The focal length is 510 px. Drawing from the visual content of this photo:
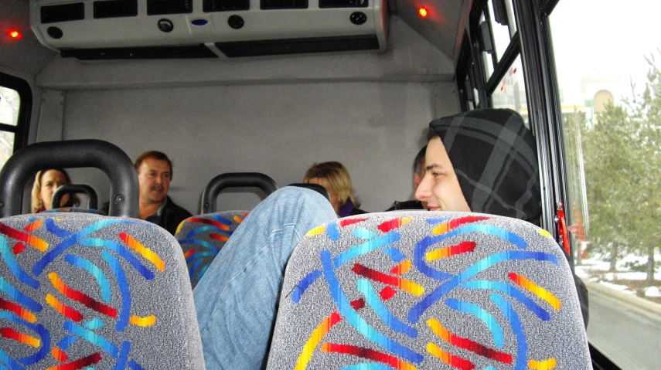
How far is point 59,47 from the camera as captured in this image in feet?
14.0

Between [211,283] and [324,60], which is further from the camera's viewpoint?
[324,60]

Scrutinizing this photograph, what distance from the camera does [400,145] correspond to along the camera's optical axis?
184 inches

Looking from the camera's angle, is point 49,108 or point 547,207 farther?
point 49,108

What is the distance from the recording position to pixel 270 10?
3.77 m

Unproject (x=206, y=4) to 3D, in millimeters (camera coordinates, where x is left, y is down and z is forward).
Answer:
(938, -1363, 3822)

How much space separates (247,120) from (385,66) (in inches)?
55.1

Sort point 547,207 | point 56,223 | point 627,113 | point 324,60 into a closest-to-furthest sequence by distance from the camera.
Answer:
1. point 56,223
2. point 627,113
3. point 547,207
4. point 324,60

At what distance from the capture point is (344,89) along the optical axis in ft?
15.6

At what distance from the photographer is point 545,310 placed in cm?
56

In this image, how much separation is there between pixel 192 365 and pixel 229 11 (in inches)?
140

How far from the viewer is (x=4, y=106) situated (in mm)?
4457

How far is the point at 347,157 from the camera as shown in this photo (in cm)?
471

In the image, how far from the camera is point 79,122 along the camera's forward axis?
511cm

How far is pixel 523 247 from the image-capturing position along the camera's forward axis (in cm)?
56

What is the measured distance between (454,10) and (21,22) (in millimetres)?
3540

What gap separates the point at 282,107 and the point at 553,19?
10.7 ft

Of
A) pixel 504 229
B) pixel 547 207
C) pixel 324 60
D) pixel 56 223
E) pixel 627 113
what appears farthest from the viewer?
pixel 324 60

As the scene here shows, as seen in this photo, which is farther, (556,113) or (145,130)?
(145,130)

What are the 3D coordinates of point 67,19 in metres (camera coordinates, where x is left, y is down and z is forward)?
(2.05, -1.29, 3.96)

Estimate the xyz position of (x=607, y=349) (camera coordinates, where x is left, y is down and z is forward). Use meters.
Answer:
(-0.83, 0.49, 1.51)

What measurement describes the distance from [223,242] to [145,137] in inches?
138

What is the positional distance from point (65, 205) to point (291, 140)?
1.99m
